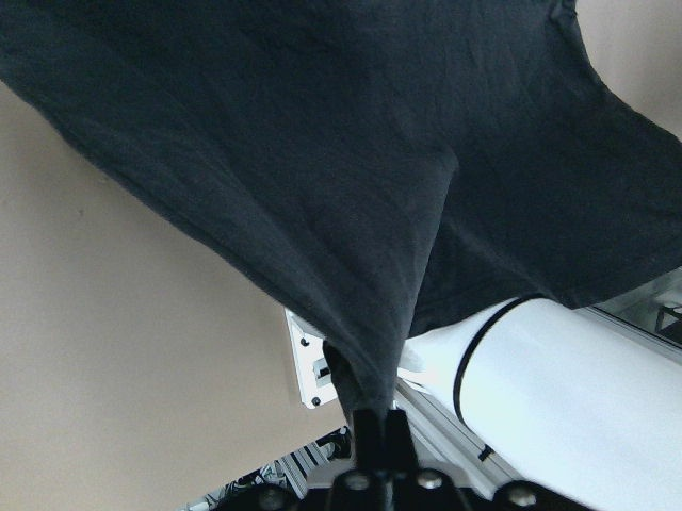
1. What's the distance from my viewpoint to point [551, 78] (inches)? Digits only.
21.9
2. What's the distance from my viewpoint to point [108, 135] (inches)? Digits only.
11.3
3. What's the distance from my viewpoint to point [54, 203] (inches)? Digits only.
14.1
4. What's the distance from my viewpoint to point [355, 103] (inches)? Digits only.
16.5
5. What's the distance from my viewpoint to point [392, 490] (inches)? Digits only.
4.8
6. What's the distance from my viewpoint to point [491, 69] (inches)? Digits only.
20.1
